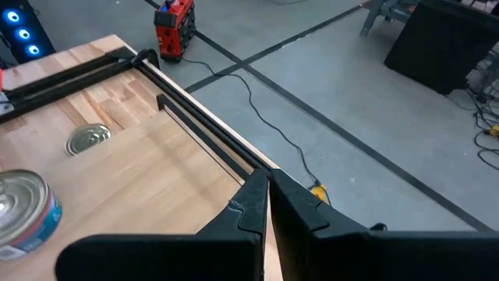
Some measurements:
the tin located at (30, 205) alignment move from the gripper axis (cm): 23.3 to the left / 9.8 down
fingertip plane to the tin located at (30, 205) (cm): 12.0
